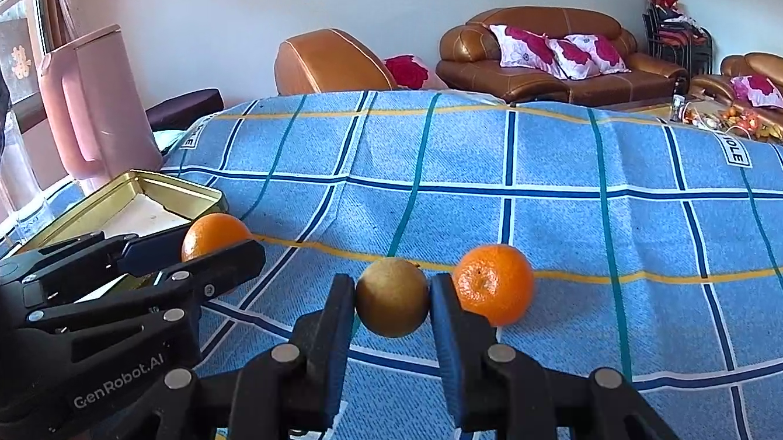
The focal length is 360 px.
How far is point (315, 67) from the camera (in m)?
1.236
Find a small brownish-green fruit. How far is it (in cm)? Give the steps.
Pixel: (391, 296)
Opposite edges: (392, 257), (392, 337)
Size in pixels = 337 − 257 = 80 px
Actual size ≈ 2.7 cm
Depth = focal length × actual size / size in pixels = 360 × 2.7 / 80 = 12.2 cm
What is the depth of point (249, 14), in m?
2.070
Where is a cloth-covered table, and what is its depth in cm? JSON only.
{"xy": [560, 163], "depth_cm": 26.6}
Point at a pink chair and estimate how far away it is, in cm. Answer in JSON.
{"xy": [92, 98], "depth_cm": 31.7}
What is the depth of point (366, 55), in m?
1.273
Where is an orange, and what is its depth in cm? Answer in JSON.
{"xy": [494, 283], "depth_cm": 17.2}
